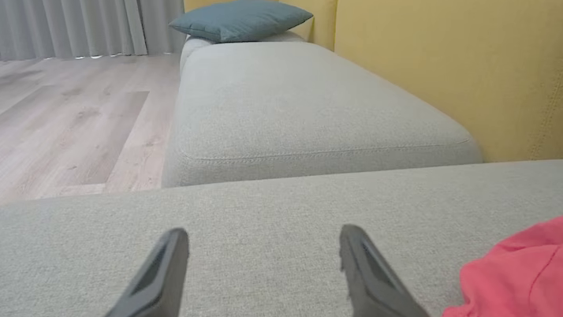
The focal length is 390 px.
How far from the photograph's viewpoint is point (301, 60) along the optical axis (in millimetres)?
1192

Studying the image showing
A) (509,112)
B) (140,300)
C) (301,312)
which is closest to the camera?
(140,300)

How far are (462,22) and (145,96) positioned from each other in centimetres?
182.4

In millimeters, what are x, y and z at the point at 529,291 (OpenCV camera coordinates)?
(137, 73, 209)

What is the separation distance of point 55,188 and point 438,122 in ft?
3.71

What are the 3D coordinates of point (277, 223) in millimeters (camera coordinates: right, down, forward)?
(-3, 61, 357)

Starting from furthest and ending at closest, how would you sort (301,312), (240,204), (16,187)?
1. (16,187)
2. (240,204)
3. (301,312)

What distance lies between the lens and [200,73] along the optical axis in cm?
108.3

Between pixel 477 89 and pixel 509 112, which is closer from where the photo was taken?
pixel 509 112

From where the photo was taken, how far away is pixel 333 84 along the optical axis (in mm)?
894

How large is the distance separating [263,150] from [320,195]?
236 millimetres

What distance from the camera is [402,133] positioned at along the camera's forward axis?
0.69 m

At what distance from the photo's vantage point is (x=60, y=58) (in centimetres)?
341.5

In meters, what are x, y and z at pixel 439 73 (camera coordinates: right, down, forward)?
(0.348, -0.185, 0.893)

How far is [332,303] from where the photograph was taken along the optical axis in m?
0.26

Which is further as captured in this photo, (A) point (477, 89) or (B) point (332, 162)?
(A) point (477, 89)

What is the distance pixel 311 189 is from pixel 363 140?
26.0 cm

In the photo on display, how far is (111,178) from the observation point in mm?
1273

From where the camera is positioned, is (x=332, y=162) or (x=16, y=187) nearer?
(x=332, y=162)

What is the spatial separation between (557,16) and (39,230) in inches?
29.67

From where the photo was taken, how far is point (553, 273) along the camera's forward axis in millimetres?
215

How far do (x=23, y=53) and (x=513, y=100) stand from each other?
3910 mm

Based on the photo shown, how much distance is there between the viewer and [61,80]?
2.65m
